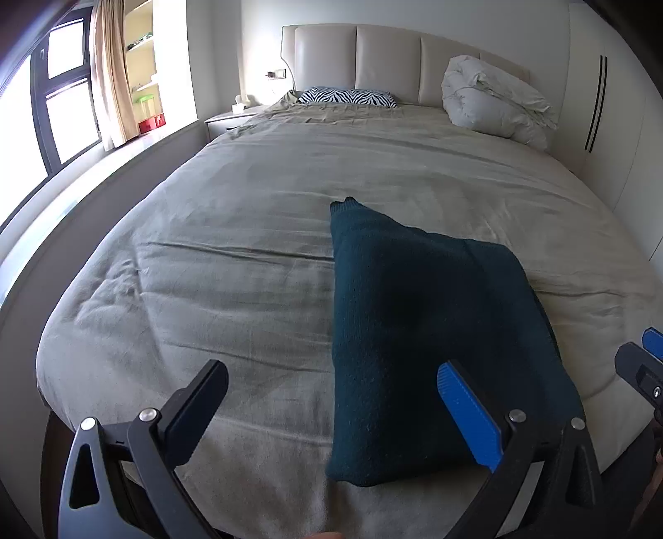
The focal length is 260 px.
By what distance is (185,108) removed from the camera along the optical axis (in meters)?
1.656

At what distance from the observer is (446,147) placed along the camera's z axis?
2.199 feet

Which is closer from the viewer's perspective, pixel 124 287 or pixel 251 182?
pixel 124 287

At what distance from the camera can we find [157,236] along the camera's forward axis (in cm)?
32.2

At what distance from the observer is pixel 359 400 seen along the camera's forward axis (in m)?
0.137

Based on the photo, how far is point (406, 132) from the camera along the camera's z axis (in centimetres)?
75.1

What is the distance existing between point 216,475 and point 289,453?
62 mm

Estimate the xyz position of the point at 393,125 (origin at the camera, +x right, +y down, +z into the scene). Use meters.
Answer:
(0.235, -0.611, 0.812)

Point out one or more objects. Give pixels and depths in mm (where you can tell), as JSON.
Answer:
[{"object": "padded headboard", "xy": [390, 58]}, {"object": "bundled white duvet", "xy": [493, 106], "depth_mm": 862}, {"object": "beige bed", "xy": [249, 232], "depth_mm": 323}, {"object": "dark teal knit garment", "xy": [431, 332], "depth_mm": 172}, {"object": "zebra-print pillow", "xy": [348, 98], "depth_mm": 1303}, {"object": "window ledge", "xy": [83, 178]}]

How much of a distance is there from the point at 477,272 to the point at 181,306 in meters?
0.309

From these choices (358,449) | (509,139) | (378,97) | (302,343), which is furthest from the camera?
(378,97)

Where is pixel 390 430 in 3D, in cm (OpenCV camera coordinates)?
(3.3, 8.2, 12.4)

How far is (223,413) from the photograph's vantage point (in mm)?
171

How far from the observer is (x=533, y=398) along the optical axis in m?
0.131

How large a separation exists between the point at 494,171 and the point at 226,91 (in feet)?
8.656

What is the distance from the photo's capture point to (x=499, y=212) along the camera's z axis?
40.9cm

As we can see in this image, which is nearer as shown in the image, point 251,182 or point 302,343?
point 302,343

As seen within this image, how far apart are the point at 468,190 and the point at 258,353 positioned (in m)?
0.510
